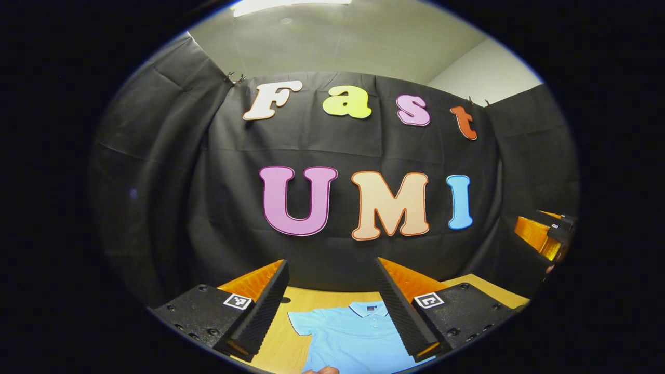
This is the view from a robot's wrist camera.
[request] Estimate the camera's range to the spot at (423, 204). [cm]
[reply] 61.6 cm
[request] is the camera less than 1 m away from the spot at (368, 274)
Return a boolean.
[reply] true
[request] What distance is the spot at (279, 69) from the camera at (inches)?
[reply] 52.0 in
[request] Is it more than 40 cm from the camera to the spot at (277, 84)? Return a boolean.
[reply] true
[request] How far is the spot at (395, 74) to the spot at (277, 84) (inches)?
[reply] 64.1 in
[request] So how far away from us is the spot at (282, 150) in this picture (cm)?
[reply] 66.9 cm
